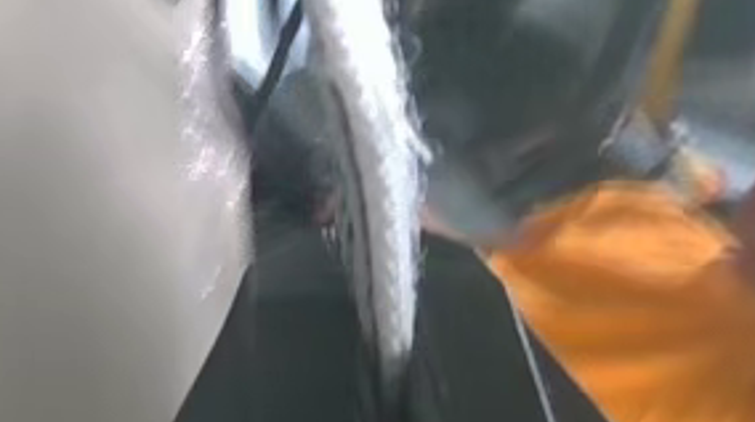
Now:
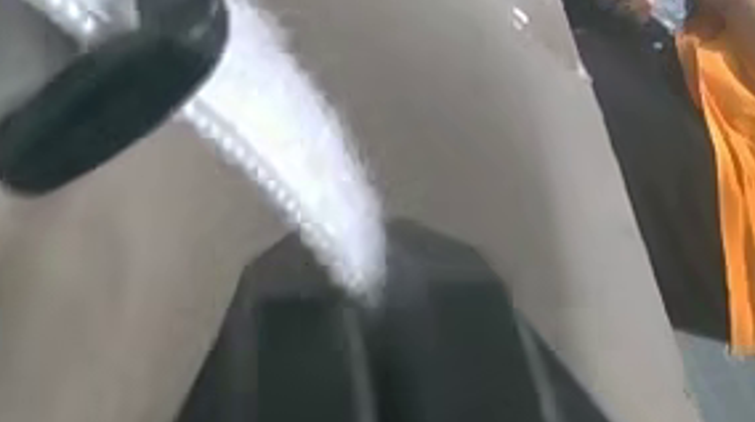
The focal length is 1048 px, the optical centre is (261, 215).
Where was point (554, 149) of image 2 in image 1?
hidden
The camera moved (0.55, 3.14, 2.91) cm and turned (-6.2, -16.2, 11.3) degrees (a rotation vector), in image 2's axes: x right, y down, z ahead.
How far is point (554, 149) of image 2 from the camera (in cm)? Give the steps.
Same point in image 1: hidden, so can't triangulate
Estimated depth ≈ 23.7 cm
